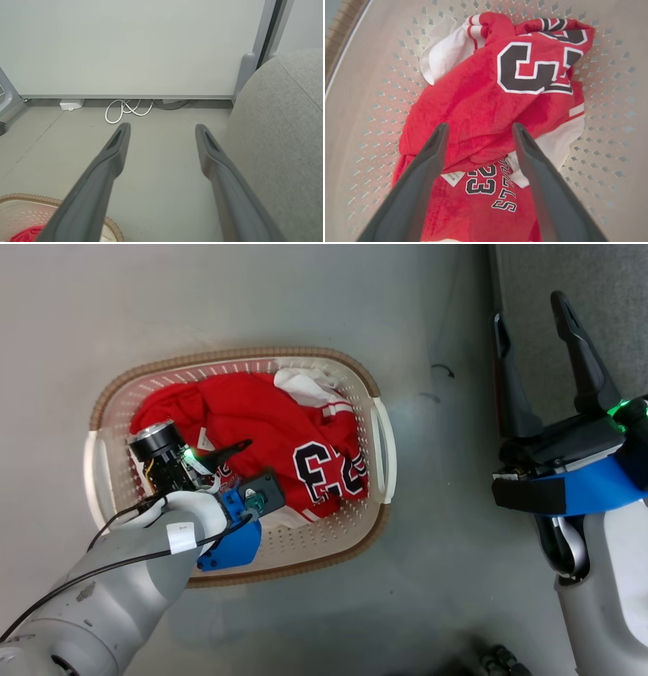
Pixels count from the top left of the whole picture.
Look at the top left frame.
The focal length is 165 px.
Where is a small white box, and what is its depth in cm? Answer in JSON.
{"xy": [71, 104], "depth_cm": 73.9}
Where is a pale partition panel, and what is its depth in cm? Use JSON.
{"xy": [125, 47], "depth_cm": 54.2}
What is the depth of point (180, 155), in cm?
53.1
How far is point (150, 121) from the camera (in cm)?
66.4
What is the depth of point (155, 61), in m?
0.56
